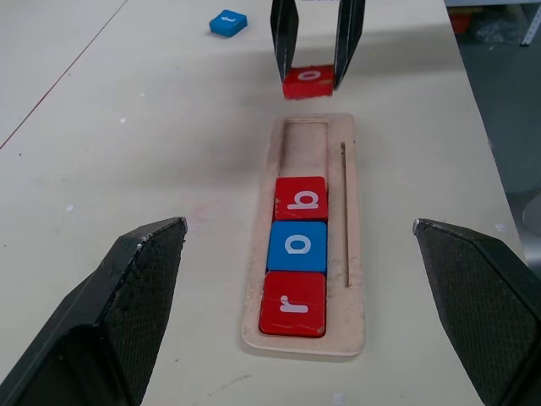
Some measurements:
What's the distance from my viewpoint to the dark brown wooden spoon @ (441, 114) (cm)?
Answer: I can't answer that: there isn't a dark brown wooden spoon in the photo.
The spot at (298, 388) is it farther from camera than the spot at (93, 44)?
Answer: nope
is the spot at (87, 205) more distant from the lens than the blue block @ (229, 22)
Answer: nope
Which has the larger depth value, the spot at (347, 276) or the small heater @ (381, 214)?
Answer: I'd need a view that shows the small heater, and this one doesn't.
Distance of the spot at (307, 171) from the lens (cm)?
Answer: 21.7 centimetres
